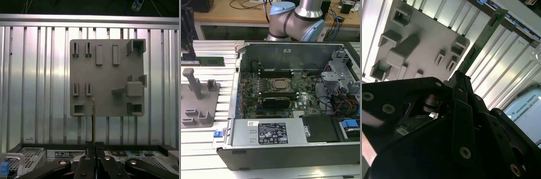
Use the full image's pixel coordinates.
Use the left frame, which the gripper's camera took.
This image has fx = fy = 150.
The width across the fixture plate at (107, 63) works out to 0.200 m.
